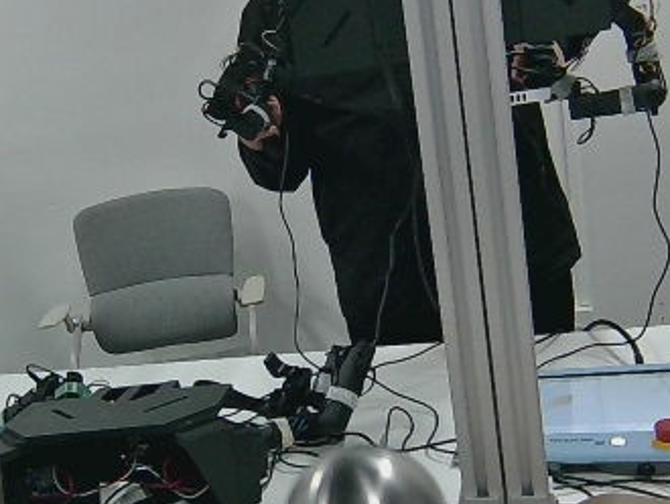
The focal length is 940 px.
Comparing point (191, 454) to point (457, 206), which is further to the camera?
point (191, 454)

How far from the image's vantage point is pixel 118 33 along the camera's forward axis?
2.651m

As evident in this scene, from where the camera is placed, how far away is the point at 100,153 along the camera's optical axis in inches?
108.19

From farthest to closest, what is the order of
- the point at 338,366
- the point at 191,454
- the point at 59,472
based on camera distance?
the point at 338,366 > the point at 59,472 > the point at 191,454

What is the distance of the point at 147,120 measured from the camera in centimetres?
270.5

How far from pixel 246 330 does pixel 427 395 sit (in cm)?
138.3

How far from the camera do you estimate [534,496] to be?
0.695 metres

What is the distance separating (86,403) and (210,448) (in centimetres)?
18.2

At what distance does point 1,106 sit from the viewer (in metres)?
2.752

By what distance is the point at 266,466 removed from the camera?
101.4 cm

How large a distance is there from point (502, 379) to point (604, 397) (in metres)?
0.457

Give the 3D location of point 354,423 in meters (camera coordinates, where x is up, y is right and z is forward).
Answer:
(-0.219, 0.024, 1.196)

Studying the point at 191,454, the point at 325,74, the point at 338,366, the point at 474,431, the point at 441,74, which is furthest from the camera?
the point at 325,74

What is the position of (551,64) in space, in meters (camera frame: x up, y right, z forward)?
(0.256, 0.294, 1.313)

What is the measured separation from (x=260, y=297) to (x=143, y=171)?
58.7cm

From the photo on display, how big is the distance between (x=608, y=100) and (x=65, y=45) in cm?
178.5

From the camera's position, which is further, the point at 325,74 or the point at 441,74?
the point at 325,74

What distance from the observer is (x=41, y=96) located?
2.727 m

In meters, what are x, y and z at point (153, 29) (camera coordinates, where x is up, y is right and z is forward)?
(0.626, -0.512, 2.637)

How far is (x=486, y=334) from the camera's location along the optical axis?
26.46 inches

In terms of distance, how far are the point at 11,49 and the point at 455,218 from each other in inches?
92.99

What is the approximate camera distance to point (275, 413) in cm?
115.9
